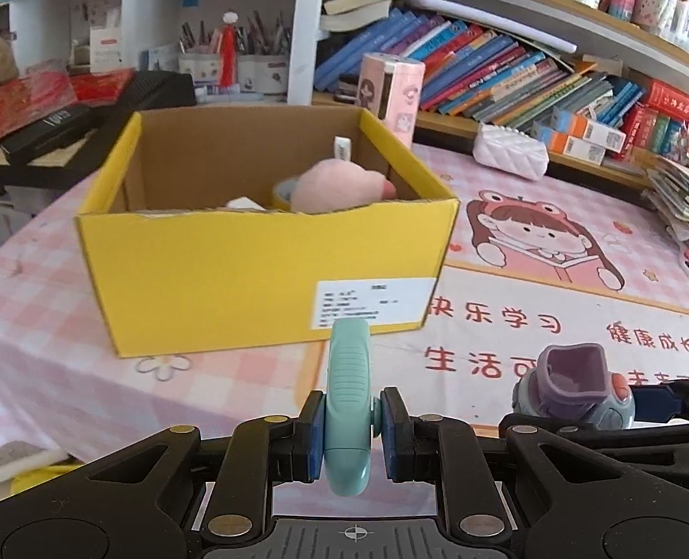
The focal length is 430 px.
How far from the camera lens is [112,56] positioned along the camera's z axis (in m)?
0.76

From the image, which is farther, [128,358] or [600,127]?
[600,127]

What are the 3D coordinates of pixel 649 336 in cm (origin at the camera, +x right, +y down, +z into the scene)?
(32.0, 5.7, 36.7)

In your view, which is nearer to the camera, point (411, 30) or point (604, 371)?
point (604, 371)

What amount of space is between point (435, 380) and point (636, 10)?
0.76m

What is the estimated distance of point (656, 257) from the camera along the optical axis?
518 mm

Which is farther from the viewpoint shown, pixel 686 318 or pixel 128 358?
pixel 686 318

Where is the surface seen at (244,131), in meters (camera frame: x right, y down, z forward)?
(-0.100, -0.148, 0.405)

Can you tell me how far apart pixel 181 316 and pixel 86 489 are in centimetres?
21.4

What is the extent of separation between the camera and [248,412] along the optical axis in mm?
259

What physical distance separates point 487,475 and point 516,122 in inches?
31.44

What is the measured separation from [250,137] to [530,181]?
47.2 cm

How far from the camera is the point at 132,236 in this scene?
0.725ft

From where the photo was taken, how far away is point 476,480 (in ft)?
0.23

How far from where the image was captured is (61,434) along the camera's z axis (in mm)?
337

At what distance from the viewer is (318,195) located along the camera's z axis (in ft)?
1.04

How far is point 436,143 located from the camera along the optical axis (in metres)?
0.73
